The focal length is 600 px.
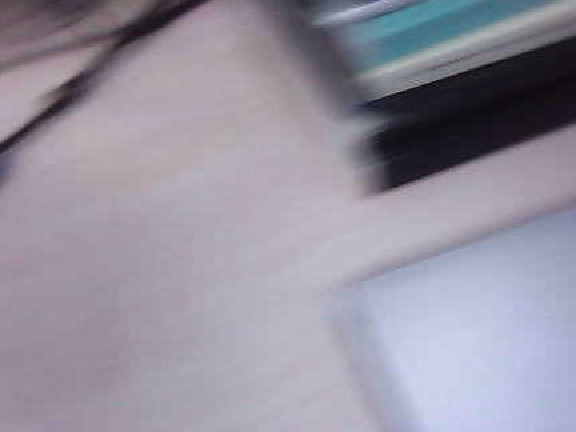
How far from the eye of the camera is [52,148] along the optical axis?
44.8cm

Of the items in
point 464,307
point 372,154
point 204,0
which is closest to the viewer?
point 464,307

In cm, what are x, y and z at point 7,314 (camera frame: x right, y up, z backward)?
(-17.1, -6.0, -38.2)

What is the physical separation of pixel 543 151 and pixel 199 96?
24.9cm

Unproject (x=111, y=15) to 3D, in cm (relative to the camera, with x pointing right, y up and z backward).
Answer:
(-14.0, 16.0, -50.9)

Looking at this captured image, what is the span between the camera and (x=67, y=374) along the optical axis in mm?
358

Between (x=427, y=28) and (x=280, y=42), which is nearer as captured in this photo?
(x=427, y=28)

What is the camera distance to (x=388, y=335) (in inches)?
12.92

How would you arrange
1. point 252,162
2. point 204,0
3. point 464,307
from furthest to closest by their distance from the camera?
1. point 204,0
2. point 252,162
3. point 464,307

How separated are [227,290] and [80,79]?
8.43 inches

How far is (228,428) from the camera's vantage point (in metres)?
0.33

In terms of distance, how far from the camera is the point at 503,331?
1.055ft

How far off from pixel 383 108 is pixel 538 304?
0.15 meters

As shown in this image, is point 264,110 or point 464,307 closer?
point 464,307

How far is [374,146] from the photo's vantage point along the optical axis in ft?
1.23

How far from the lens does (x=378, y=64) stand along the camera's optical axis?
36.1 cm

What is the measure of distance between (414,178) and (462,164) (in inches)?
1.41

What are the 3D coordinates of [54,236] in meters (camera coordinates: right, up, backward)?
(-0.152, -0.014, -0.409)

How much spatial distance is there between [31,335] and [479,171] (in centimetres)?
30.1

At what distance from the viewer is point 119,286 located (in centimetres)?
38.4

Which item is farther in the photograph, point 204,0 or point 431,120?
point 204,0

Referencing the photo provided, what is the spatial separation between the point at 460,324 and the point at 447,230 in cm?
7.4

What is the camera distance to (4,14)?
0.51 m
